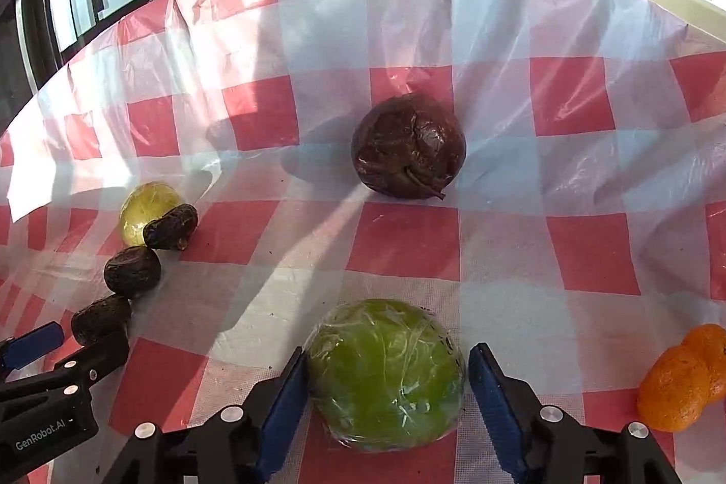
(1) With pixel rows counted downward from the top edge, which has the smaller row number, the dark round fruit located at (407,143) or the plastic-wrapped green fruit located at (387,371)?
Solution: the dark round fruit
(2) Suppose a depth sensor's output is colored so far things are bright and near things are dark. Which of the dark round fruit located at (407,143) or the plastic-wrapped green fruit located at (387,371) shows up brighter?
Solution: the dark round fruit
